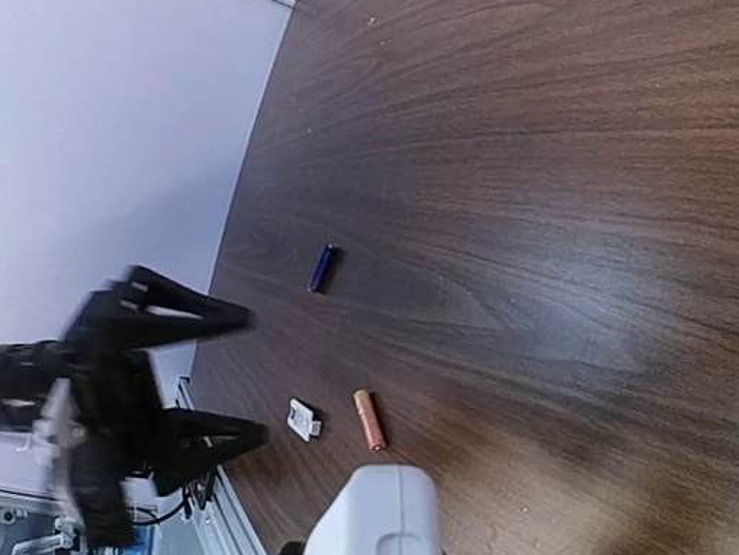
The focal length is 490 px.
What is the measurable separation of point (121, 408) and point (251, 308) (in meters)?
0.32

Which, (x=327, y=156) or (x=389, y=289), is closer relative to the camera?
(x=389, y=289)

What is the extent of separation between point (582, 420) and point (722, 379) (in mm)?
63

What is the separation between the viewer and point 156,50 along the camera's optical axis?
0.73m

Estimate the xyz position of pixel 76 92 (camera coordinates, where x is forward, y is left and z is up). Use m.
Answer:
(0.676, 0.480, 0.313)

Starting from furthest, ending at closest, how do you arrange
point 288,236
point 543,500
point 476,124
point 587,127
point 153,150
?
point 153,150, point 288,236, point 476,124, point 587,127, point 543,500

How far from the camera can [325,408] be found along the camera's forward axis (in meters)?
0.37

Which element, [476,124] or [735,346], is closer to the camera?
[735,346]

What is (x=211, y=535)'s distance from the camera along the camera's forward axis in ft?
1.75

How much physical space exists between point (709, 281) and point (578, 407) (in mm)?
75

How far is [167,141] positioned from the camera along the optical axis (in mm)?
764

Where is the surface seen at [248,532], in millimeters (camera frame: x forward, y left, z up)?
(447, 122, -260)

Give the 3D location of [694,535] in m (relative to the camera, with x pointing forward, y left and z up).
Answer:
(0.130, -0.116, -0.089)

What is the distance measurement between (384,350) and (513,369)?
0.11 meters

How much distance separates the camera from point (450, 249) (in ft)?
0.94

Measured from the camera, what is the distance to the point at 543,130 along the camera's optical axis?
0.24m

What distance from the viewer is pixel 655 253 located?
0.17m

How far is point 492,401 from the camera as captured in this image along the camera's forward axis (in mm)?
232

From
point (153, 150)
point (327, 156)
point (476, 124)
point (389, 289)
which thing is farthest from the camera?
point (153, 150)

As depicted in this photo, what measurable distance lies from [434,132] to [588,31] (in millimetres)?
129

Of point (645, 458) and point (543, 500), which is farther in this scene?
point (543, 500)

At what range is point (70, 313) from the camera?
28.08 inches

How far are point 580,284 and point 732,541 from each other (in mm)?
125
